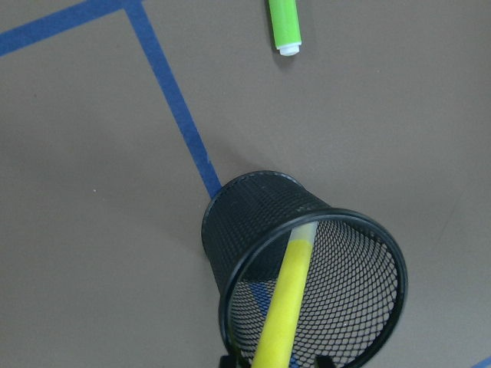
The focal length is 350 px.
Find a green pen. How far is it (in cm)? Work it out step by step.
Location: (280, 27)
Edges: (273, 28), (298, 25)
Size in pixels = sqrt((298 - 273)**2 + (28 - 25)**2) = 25 px
True size ~ 1.5 cm
Depth = focal length * true size / size in pixels = 350 * 1.5 / 25 = 21.0 cm
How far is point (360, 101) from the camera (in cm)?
24.3
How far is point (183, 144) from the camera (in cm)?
22.2
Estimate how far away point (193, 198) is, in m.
0.232
